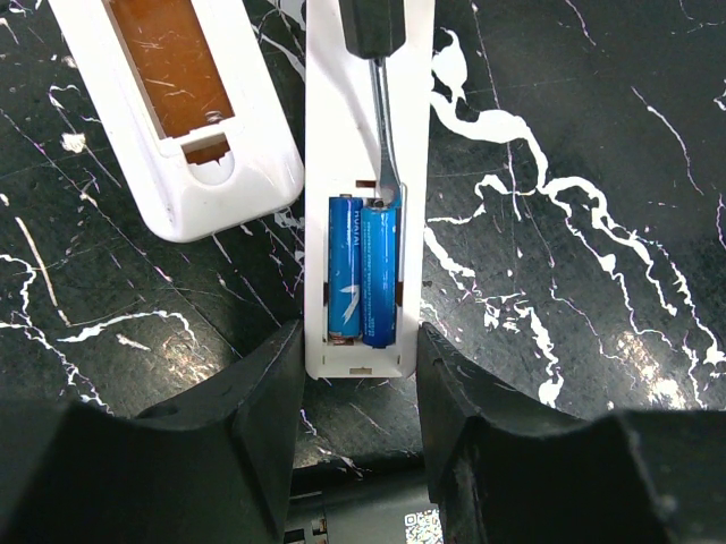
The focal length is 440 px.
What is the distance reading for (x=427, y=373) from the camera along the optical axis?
98 millimetres

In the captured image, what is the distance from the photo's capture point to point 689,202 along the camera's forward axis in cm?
17.9

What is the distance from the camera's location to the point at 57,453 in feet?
0.10

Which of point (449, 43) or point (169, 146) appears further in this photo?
point (449, 43)

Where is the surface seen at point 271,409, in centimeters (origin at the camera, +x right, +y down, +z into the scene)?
(-1.6, 2.3, 7.5)

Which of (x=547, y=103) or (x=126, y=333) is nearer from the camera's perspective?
(x=126, y=333)

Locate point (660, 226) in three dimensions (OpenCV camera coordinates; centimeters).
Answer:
(12.0, -2.0, 17.8)

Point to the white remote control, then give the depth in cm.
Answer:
(363, 125), 13.0 cm

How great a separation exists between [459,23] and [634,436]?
0.516 feet

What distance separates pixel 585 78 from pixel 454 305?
99mm

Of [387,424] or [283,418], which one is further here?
[387,424]

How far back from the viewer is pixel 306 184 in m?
0.13

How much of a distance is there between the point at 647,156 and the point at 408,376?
146mm

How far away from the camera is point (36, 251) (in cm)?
13.4

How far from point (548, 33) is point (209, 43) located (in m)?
0.12

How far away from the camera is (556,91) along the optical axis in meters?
0.16

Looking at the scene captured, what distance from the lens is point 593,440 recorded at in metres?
0.03

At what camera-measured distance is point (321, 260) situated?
134mm
